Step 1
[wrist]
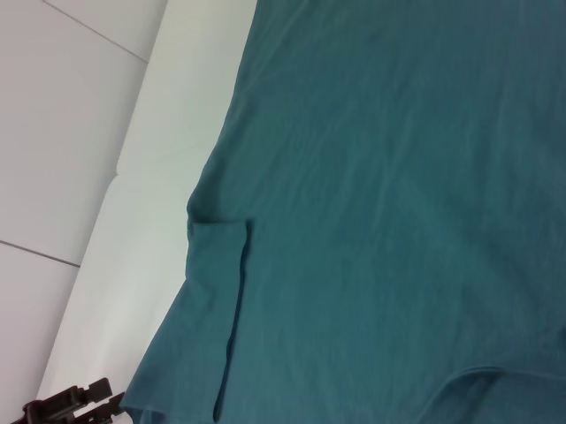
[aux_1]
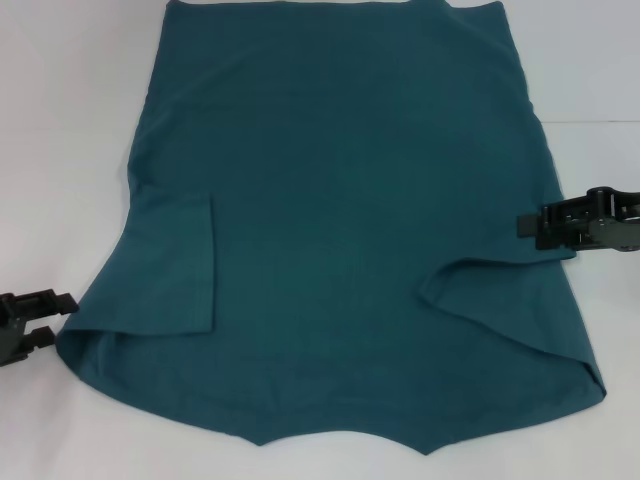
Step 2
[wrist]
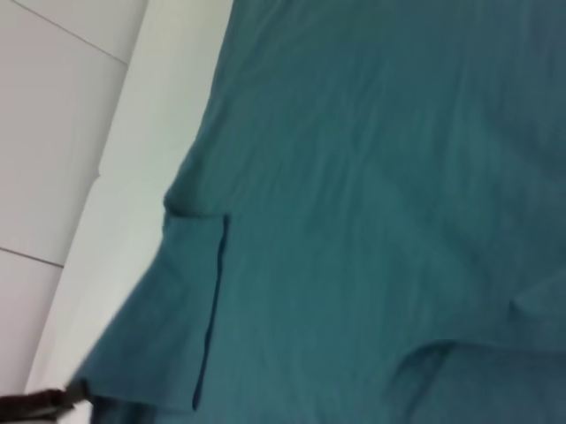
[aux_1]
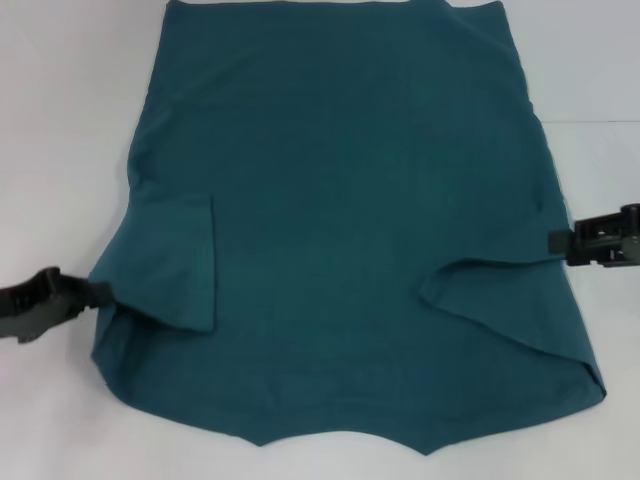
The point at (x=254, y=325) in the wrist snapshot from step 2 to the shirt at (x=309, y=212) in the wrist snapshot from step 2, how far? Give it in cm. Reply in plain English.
Straight-line distance, the point at (x=254, y=325) in the wrist snapshot from step 2 to the shirt at (x=309, y=212) in the wrist snapshot from step 2: 10.7 centimetres.
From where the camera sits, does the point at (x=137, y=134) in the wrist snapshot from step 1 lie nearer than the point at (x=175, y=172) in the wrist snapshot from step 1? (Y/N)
N
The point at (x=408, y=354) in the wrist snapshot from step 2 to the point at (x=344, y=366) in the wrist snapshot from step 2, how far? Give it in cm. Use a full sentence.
The 3D distance between the point at (x=408, y=354) in the wrist snapshot from step 2 and the point at (x=344, y=366) in the wrist snapshot from step 2 comes to 5.4 centimetres.
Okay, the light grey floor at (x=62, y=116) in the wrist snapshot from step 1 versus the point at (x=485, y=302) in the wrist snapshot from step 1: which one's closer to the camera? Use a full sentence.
The nearer to the camera, of the light grey floor at (x=62, y=116) in the wrist snapshot from step 1 and the point at (x=485, y=302) in the wrist snapshot from step 1, is the point at (x=485, y=302) in the wrist snapshot from step 1.
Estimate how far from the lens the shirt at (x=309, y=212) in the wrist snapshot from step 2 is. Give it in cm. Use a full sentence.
The picture puts the shirt at (x=309, y=212) in the wrist snapshot from step 2 at a depth of 45.0 centimetres.
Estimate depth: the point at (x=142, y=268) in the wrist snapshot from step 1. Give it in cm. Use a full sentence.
The point at (x=142, y=268) in the wrist snapshot from step 1 has a depth from the camera of 68.0 centimetres.
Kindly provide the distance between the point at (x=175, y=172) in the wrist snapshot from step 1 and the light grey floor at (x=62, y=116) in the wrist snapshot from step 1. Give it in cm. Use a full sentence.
The point at (x=175, y=172) in the wrist snapshot from step 1 and the light grey floor at (x=62, y=116) in the wrist snapshot from step 1 are 28.4 centimetres apart.
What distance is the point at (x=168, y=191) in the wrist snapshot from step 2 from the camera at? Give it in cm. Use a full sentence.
In camera coordinates, the point at (x=168, y=191) in the wrist snapshot from step 2 has a depth of 62.7 centimetres.
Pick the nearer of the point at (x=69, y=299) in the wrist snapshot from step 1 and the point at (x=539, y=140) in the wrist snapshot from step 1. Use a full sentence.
The nearer to the camera, of the point at (x=69, y=299) in the wrist snapshot from step 1 and the point at (x=539, y=140) in the wrist snapshot from step 1, is the point at (x=539, y=140) in the wrist snapshot from step 1.
